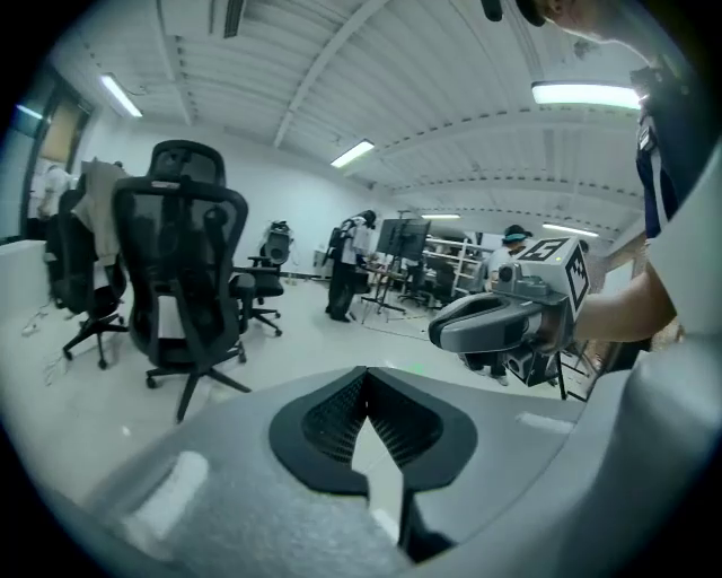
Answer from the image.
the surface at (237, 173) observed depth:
2.41 meters
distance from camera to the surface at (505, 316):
0.11 meters
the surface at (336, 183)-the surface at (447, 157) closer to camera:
the surface at (447, 157)
